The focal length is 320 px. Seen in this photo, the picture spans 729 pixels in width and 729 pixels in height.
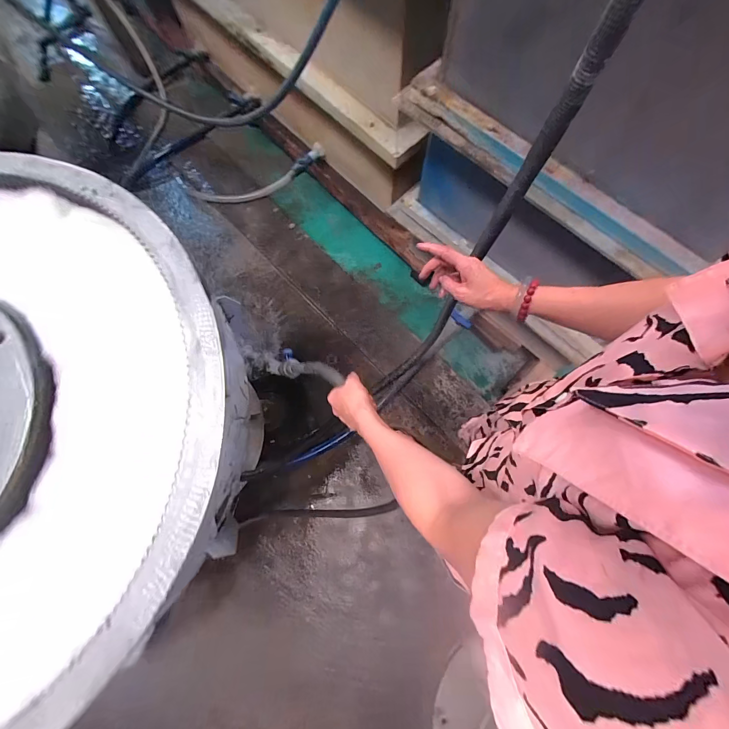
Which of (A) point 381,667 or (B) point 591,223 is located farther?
(A) point 381,667

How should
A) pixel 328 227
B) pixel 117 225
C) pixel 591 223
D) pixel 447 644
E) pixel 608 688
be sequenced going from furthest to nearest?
pixel 328 227 > pixel 447 644 > pixel 591 223 > pixel 117 225 > pixel 608 688

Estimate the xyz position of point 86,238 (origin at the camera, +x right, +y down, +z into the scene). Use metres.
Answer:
(-0.498, -0.225, 0.580)

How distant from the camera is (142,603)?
0.415 meters

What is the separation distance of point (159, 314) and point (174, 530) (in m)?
0.321

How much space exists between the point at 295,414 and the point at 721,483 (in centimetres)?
126.4

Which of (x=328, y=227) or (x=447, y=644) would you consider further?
(x=328, y=227)

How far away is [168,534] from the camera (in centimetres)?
43.6

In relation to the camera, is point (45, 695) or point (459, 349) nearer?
point (45, 695)

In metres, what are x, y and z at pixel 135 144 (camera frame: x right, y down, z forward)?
(-1.163, -1.120, 1.645)

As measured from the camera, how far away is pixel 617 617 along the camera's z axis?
103mm

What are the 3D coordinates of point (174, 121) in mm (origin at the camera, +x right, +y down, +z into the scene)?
(-929, -1185, 1580)

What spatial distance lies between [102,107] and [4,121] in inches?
24.81

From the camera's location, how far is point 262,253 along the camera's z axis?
1451 millimetres

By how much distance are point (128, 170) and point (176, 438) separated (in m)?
1.786

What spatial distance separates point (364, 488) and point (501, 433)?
873mm

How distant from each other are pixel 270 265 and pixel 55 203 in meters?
0.864

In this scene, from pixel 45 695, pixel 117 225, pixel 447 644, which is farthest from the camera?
pixel 447 644

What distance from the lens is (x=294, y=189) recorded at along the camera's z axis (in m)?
1.572

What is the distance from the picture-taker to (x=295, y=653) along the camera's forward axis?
3.758ft

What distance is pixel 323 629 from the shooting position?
115.6 cm

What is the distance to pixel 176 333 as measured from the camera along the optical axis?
0.498m

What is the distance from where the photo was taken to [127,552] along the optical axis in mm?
436
